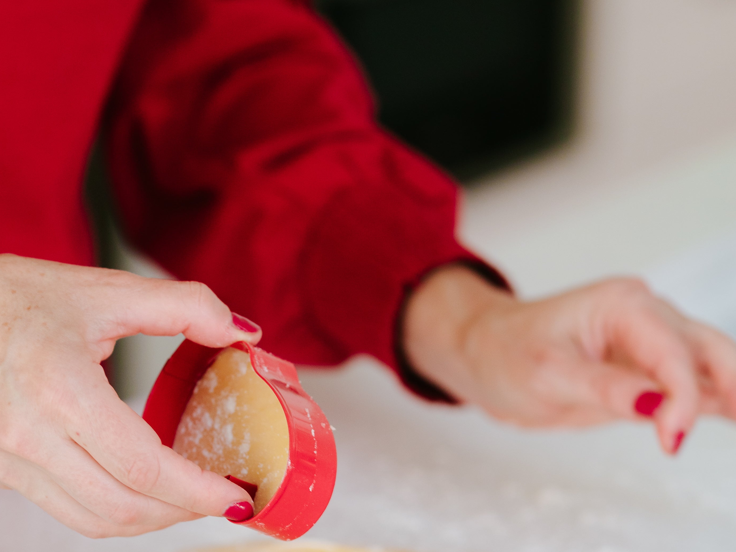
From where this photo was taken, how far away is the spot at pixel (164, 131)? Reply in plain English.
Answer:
Measured from the camera, the spot at pixel (164, 131) is 109.7 cm away.
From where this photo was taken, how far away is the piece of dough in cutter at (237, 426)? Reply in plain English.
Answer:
Measured from the camera, the piece of dough in cutter at (237, 426) is 80.8 cm away.
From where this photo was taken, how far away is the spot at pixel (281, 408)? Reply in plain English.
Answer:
Measured from the camera, the spot at pixel (281, 408) is 79.2 cm away.
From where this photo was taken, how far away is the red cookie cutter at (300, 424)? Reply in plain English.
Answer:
Measured from the camera, the red cookie cutter at (300, 424) is 78.6 cm away.
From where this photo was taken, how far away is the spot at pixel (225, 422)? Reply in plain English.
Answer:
Measured from the camera, the spot at pixel (225, 422) is 81.1 cm away.
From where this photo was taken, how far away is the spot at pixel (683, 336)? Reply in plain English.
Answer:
Measured from the camera, the spot at pixel (683, 336) is 96.9 cm away.
